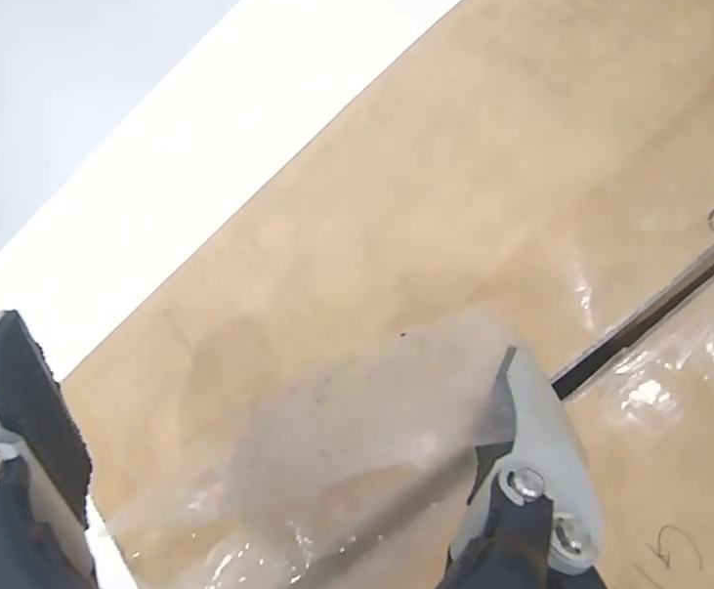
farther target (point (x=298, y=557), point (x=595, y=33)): point (x=595, y=33)
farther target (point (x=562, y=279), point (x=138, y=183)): point (x=138, y=183)
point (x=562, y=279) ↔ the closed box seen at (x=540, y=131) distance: 5.2 centimetres
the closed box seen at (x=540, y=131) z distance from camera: 17.4 centimetres
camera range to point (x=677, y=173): 16.4 centimetres
